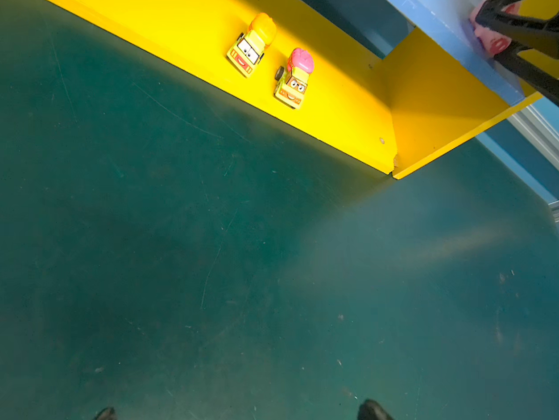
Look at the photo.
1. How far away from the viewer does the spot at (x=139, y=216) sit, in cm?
It's roughly 20.6 centimetres from the lens.
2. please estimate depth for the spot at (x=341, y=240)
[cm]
The camera is 32.7 centimetres from the spot at (x=341, y=240).
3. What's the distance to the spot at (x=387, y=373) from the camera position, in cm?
Depth: 29.6 centimetres.
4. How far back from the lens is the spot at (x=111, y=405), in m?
It's roughly 0.154 metres from the lens.
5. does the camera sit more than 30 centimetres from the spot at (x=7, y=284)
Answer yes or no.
No
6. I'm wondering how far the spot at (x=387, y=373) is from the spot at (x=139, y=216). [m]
Somewhere around 0.266 metres.
